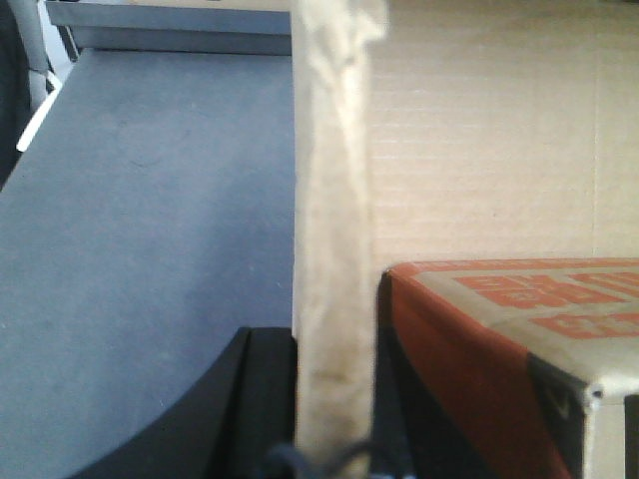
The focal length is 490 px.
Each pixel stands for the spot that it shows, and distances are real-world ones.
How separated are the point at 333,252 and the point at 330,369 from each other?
0.057 ft

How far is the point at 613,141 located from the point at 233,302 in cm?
38.5

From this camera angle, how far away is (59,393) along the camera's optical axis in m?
0.455

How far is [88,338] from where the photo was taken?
1.625ft

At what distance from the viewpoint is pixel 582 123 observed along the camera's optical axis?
10.75 inches

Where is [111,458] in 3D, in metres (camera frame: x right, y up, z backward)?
(-0.026, -0.032, -0.065)

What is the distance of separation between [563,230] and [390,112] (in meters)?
0.116

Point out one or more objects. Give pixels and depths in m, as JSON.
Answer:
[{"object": "smaller red-printed box", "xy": [500, 339], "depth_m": 0.128}]

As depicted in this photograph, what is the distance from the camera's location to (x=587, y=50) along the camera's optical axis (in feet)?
0.885

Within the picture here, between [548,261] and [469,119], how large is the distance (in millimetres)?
85

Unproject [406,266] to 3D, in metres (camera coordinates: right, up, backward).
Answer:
(0.047, -0.023, -0.235)

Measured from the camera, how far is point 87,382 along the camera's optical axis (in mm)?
464

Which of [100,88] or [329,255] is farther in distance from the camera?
[100,88]

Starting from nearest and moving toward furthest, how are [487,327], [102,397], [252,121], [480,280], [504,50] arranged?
[487,327]
[480,280]
[504,50]
[102,397]
[252,121]

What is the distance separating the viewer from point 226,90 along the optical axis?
0.805m

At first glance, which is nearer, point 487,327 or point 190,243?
point 487,327

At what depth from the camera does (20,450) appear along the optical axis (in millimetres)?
418

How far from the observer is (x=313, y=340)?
0.243ft
